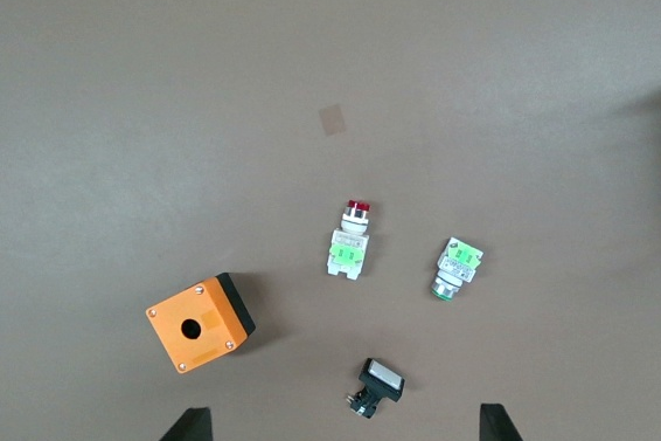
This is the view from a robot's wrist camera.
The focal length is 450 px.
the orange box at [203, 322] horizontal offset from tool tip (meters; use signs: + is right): -0.17
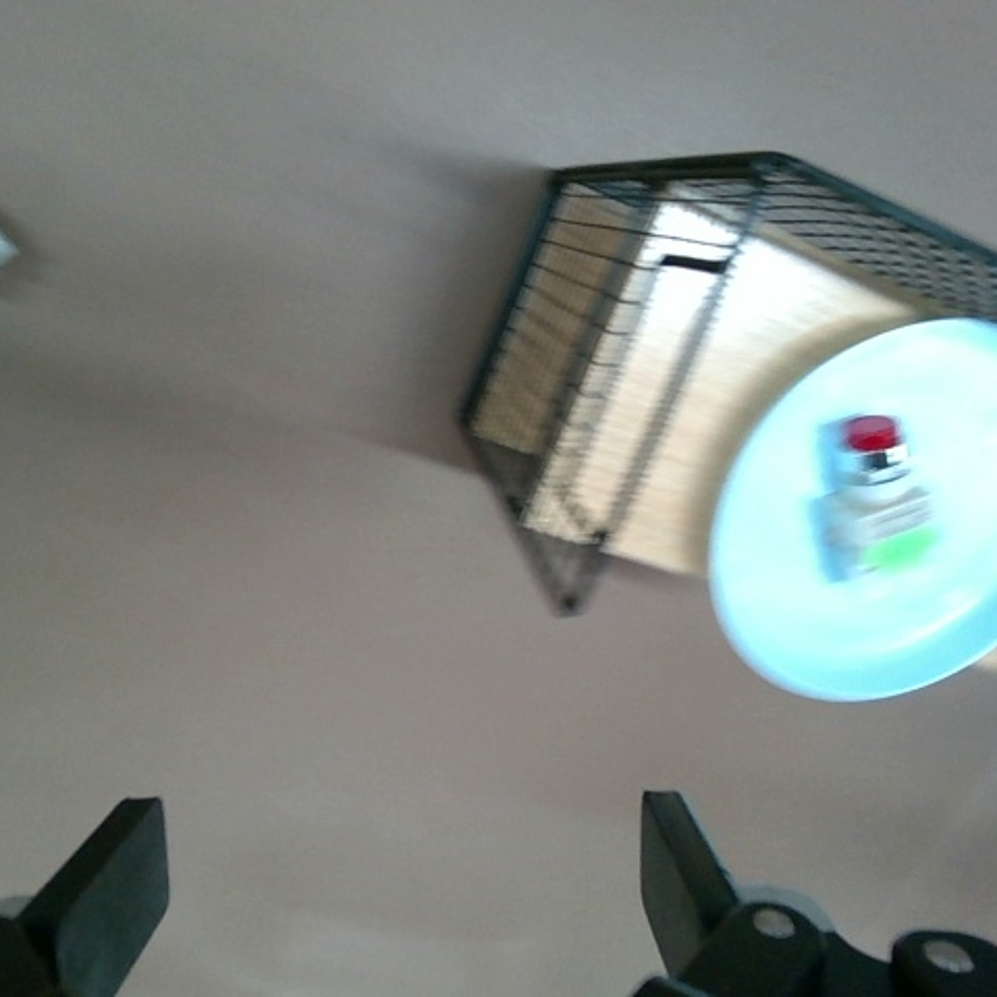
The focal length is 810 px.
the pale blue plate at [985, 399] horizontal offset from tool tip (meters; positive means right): 0.25
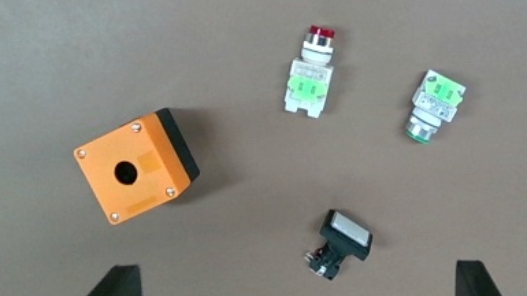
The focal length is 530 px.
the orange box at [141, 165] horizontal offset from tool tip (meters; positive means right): -0.16
